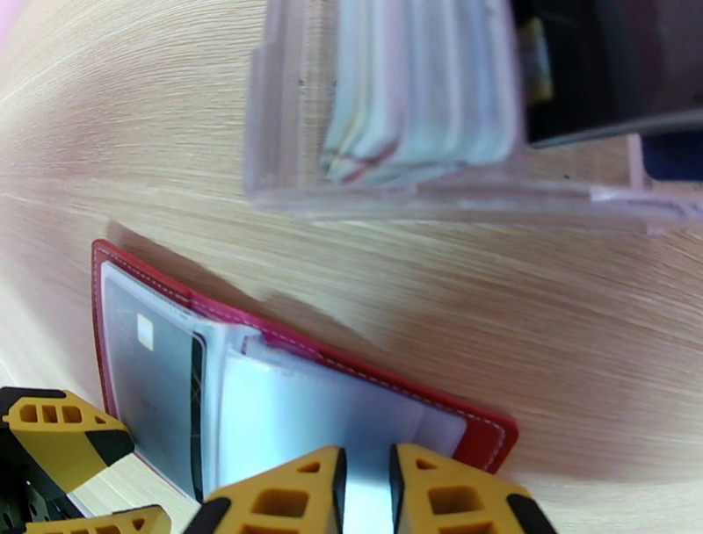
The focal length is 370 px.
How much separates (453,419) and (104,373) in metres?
0.146

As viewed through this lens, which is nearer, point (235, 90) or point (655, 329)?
point (655, 329)

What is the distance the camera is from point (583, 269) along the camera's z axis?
0.248 feet

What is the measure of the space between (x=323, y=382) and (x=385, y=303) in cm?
2.6

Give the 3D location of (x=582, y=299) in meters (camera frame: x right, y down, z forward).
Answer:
(0.052, 0.006, 0.077)

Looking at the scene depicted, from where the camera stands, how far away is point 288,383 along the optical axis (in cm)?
9.5

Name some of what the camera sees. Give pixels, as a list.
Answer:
- darker card (597,79)

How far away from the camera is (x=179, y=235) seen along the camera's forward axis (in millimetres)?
108

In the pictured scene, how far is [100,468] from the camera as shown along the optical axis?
0.116m

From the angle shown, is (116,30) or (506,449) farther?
(116,30)

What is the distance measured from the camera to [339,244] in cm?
9.2

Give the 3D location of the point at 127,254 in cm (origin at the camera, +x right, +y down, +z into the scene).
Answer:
(-8.3, -0.7, 11.0)

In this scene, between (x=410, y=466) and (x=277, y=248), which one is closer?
(x=410, y=466)

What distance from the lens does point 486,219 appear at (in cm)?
8.1

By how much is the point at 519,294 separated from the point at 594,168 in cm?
3.6

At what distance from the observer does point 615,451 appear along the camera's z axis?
0.254 feet

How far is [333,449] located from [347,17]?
0.287ft

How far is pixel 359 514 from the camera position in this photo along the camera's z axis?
3.91 inches
